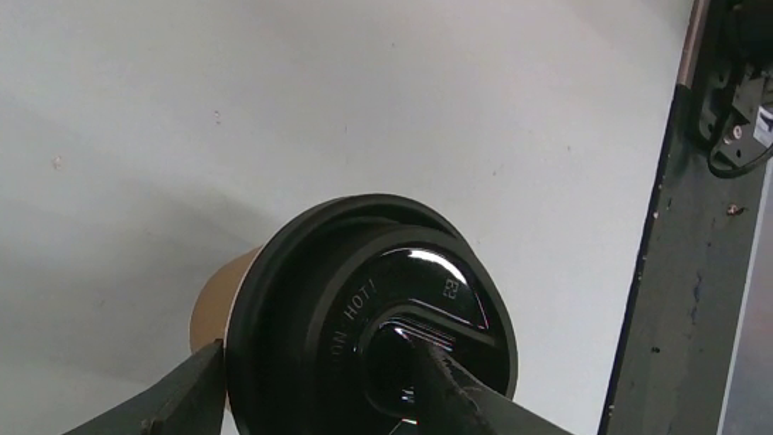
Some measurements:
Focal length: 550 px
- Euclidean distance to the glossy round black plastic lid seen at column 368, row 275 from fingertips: 3.0 centimetres.
